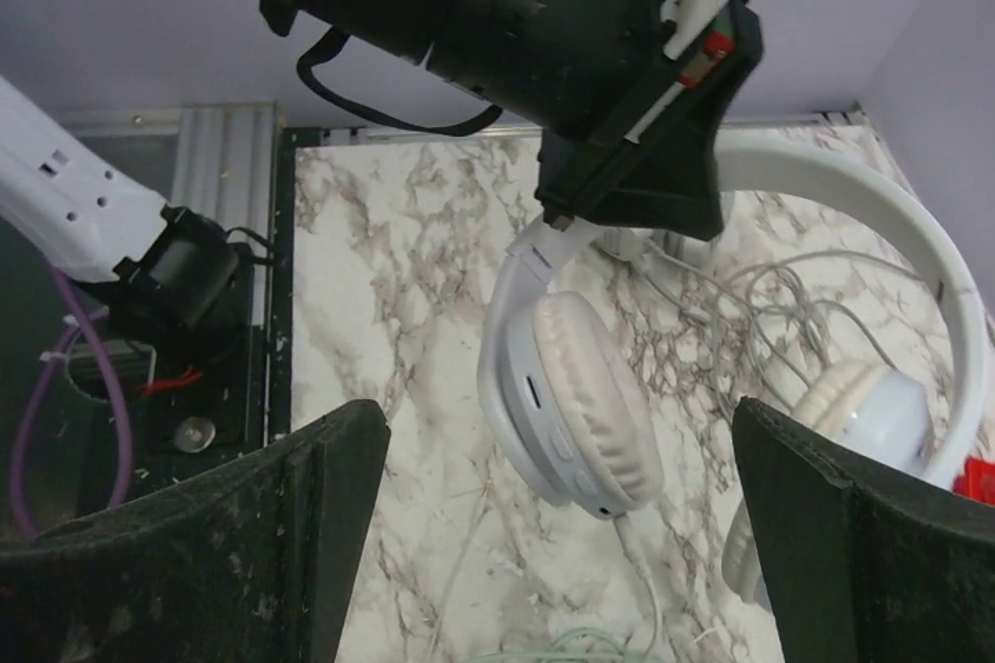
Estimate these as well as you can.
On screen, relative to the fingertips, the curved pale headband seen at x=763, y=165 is higher.
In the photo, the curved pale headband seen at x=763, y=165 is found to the right of the gripper.
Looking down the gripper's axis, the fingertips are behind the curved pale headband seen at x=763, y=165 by 0.131 metres.
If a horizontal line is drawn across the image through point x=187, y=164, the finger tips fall below it.
